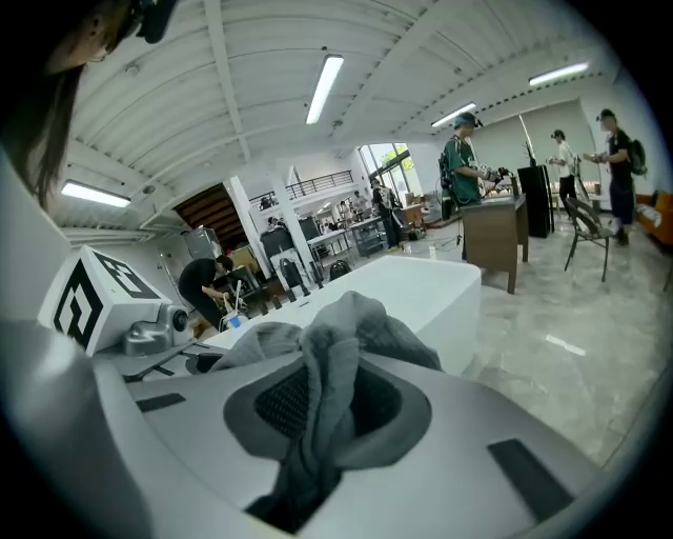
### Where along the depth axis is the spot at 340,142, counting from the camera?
Around 2.93m

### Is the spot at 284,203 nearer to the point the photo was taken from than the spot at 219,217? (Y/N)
Y

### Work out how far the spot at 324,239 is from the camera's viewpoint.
Around 2.96m

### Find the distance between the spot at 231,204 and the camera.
Around 3.22m

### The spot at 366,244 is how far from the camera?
Around 3.41m

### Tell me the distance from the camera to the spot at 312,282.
Around 2.92m

